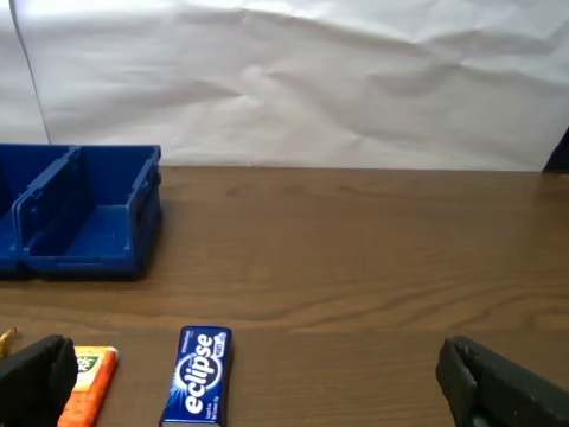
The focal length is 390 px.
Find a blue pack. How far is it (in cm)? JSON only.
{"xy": [197, 401], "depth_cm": 24.5}
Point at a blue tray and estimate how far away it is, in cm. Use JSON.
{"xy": [89, 211], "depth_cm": 47.1}
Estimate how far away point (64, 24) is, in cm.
50.3
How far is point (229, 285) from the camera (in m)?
0.38
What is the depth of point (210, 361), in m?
0.27
